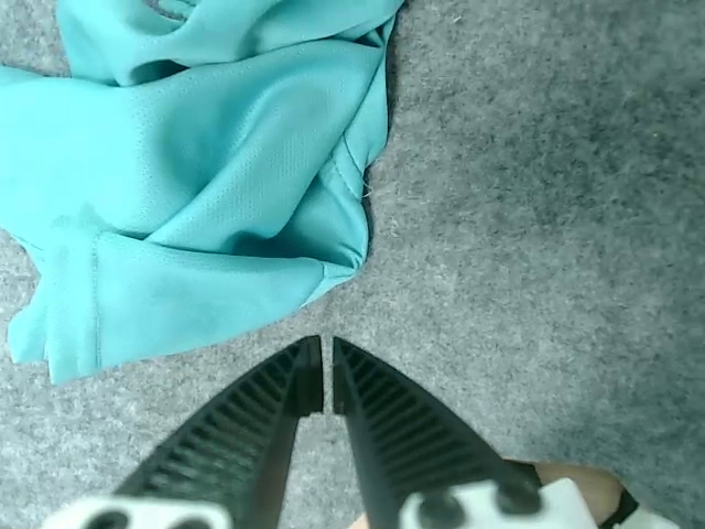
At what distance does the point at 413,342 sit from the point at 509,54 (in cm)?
11.0

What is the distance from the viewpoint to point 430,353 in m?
0.200

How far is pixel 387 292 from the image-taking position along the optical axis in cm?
19.2

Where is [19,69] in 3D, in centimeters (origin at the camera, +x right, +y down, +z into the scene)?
(-11.7, -6.9, 18.2)

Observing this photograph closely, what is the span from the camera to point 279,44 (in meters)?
0.157

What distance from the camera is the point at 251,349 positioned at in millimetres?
204

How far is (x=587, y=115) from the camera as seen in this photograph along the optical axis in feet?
0.574

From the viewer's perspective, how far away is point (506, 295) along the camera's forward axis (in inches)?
7.54

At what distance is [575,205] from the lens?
0.180 m

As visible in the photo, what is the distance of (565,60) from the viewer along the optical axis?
0.171m

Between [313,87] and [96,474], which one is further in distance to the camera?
[96,474]

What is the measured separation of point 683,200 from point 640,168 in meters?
0.021

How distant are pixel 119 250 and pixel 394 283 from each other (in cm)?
9.6

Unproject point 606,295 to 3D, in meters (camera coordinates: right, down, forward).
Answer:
(0.097, 0.013, 0.185)

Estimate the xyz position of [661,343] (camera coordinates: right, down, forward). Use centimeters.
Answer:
(12.0, 3.2, 19.0)

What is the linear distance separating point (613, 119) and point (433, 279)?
8.3 cm

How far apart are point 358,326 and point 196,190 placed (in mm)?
83

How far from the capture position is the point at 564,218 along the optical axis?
0.594 feet

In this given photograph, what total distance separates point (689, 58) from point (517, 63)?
5.7cm
